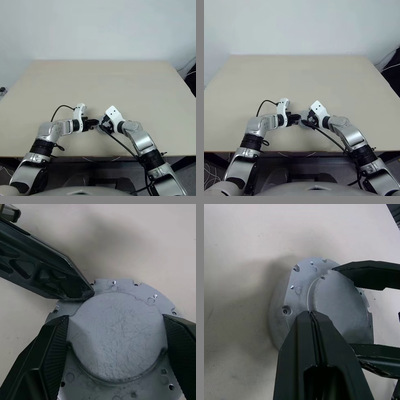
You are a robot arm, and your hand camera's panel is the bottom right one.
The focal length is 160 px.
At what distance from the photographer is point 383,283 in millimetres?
144

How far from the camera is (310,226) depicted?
0.198 m

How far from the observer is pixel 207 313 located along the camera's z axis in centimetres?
9.9

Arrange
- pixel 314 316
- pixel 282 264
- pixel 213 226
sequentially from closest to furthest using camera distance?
pixel 314 316
pixel 213 226
pixel 282 264

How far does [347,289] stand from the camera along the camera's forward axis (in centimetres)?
13.9

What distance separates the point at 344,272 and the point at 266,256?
0.070 m

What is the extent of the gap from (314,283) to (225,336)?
72mm

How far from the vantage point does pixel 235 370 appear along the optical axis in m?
0.102

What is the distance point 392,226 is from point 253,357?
48.1 cm

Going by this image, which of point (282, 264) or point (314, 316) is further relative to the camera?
point (282, 264)

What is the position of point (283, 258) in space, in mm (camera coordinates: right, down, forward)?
(-18, -42, 154)

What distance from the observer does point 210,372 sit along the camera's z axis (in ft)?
0.304

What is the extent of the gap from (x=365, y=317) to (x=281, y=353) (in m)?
0.096

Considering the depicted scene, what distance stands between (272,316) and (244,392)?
53 mm

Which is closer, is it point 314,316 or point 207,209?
point 314,316

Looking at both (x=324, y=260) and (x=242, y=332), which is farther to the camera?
(x=324, y=260)

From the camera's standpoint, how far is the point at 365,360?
93 mm

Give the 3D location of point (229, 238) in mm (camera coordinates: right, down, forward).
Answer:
(-57, -49, 123)

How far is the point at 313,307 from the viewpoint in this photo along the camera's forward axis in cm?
11.4

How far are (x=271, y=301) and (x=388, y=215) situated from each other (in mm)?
462

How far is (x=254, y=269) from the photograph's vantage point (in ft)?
0.427

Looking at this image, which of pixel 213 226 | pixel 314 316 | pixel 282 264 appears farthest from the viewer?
pixel 282 264

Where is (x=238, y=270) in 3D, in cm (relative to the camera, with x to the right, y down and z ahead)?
(-4.9, -2.4, 12.0)
